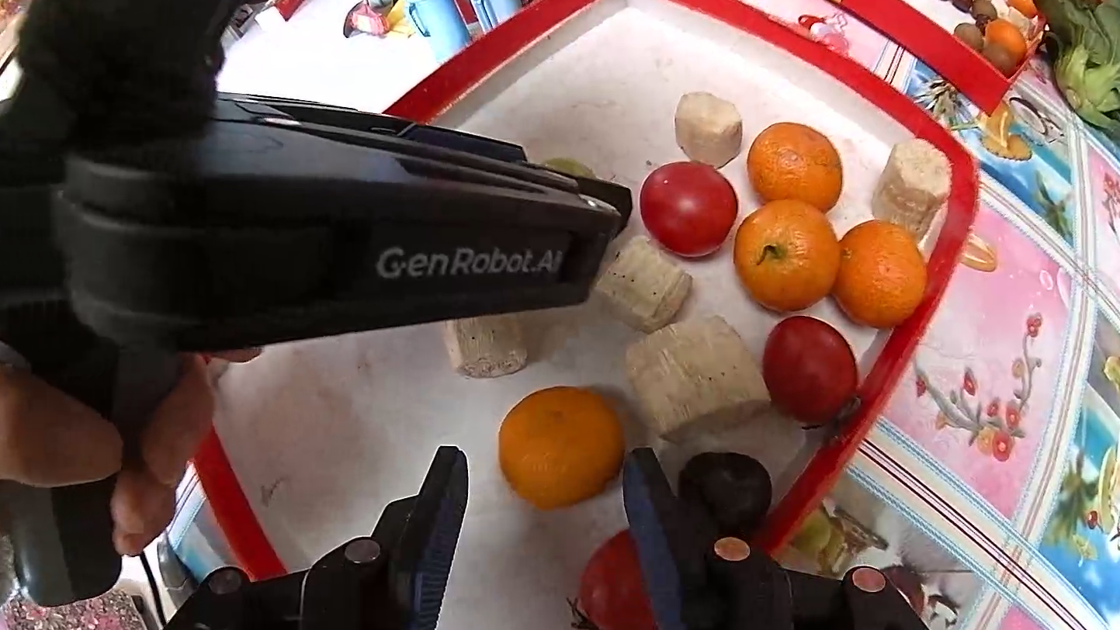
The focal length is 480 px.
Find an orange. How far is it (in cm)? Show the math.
Location: (560, 447)
Edge pixels: (498, 462), (625, 431)
Apparent span = √((625 - 498)² + (462 - 431)²) = 131 px
Physical span ≈ 3.7 cm
Distance from the camera = focal length · physical span / apparent span = 480 · 3.7 / 131 = 13.6 cm
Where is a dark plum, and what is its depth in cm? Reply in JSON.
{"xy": [726, 486], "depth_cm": 11.7}
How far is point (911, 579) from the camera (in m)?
0.109
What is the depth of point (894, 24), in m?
0.175
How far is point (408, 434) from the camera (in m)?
0.160
